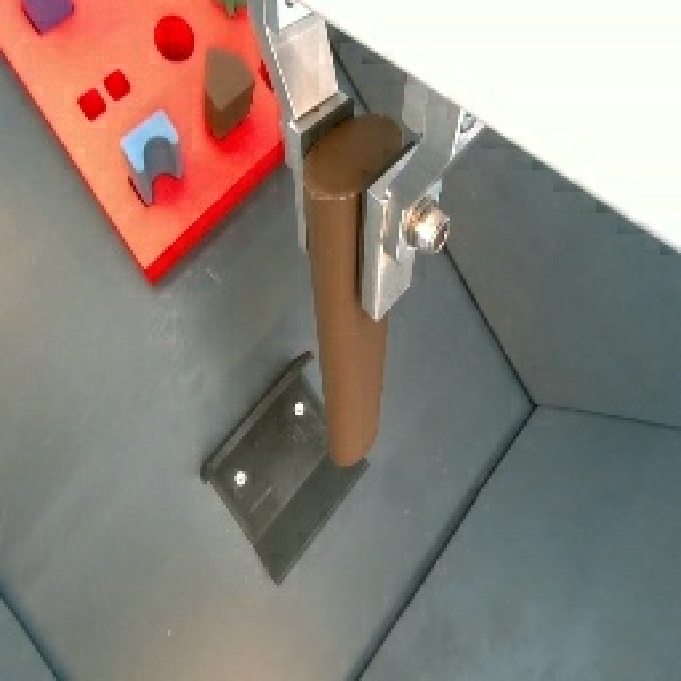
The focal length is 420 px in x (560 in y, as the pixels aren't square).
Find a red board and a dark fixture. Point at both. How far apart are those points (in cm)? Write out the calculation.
Red board: at (107, 166), depth ≈ 35.1 cm
Dark fixture: at (277, 469), depth ≈ 41.0 cm
Difference in the image plane ≈ 24.9 cm
Depth difference = 41.0 - 35.1 = 5.9 cm
Distance = sqrt(difference in the image plane^2 + depth difference^2) = sqrt(24.9^2 + 5.9^2) = 25.6 cm
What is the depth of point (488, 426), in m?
0.49
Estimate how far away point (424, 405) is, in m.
0.47
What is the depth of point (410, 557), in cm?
45.0
